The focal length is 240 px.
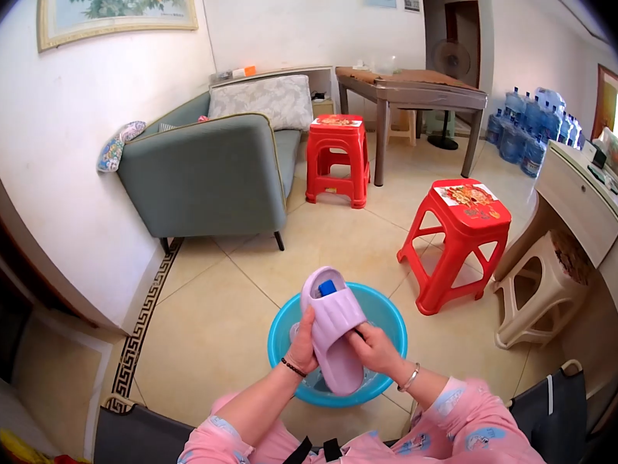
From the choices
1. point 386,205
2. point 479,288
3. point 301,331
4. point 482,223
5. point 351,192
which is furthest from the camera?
point 386,205

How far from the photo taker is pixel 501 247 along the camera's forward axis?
72.2cm

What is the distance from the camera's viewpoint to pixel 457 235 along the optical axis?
691 mm

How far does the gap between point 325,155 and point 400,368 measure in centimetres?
156.6

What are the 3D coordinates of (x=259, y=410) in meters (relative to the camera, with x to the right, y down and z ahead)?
(-0.075, 0.284, 0.296)

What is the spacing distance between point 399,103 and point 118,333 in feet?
6.64

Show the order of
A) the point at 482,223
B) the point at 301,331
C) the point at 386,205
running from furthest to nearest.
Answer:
the point at 386,205 > the point at 482,223 > the point at 301,331

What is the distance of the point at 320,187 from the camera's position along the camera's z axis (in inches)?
56.48

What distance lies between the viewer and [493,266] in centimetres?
81.4

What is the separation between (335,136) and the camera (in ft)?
4.07

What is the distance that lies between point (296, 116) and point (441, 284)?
1.42 meters

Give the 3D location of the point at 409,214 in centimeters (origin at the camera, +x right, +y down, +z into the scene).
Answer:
(66.4, -11.8, 147.6)

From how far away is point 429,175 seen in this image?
1904 mm

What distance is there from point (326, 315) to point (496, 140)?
2.79 m

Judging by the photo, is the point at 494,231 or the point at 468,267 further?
the point at 468,267

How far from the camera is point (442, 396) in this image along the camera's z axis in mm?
271

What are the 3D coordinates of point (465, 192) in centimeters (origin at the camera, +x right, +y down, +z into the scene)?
(60.7, -15.2, 77.0)

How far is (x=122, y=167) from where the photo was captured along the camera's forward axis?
0.80m

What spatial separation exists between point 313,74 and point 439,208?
186.8 centimetres

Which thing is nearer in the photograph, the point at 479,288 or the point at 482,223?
the point at 482,223

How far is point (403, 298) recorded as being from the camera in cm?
97.5

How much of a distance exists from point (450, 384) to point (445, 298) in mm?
659

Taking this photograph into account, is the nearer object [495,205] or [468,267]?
[495,205]
